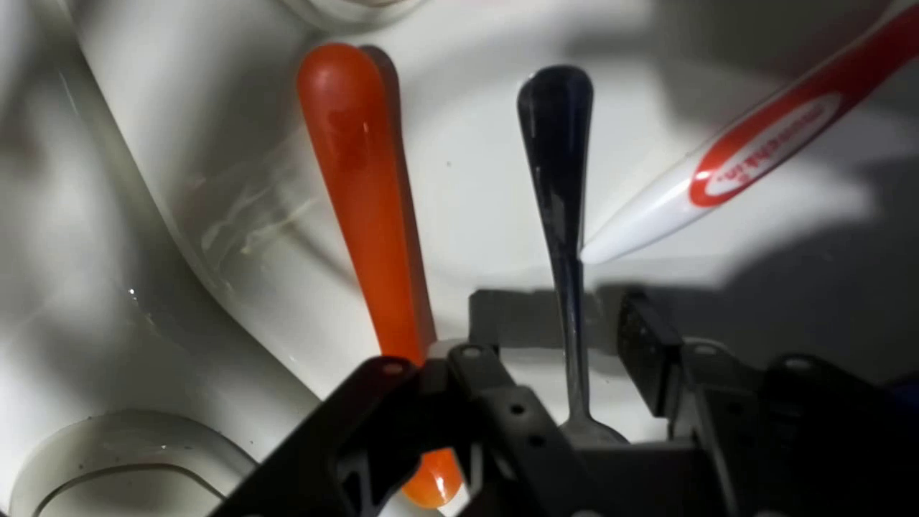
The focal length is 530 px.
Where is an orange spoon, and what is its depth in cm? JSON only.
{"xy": [352, 123], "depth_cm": 13.9}
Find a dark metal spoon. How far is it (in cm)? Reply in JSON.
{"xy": [556, 92], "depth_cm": 13.9}
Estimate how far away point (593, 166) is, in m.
0.15
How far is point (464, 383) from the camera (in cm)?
11.3
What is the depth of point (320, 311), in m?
0.18
